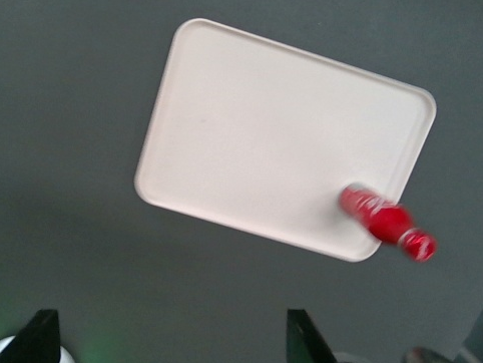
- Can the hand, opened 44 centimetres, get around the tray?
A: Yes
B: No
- A: Yes
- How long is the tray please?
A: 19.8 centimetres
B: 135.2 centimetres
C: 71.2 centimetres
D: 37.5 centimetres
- D: 37.5 centimetres
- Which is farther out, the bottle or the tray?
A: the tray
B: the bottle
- A: the tray
